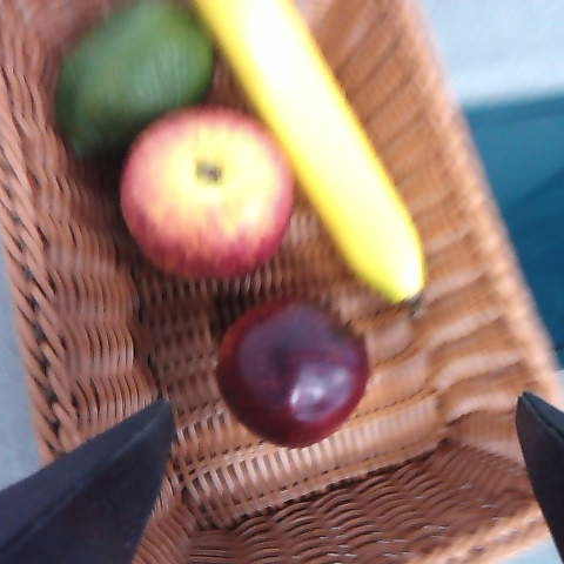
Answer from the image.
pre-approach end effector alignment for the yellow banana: Left: 4cm, then up: 9cm
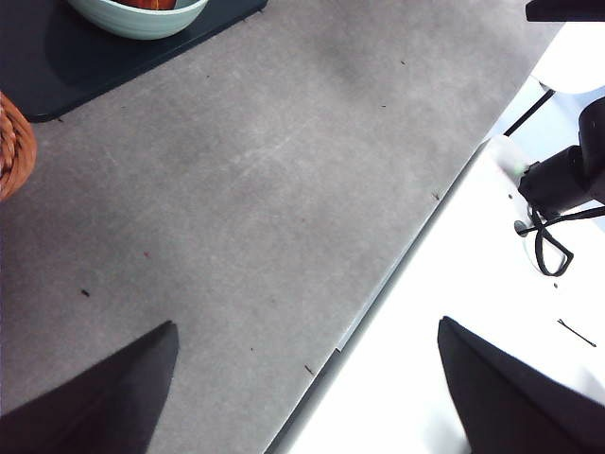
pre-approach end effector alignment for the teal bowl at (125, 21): Left: 13cm, then up: 10cm
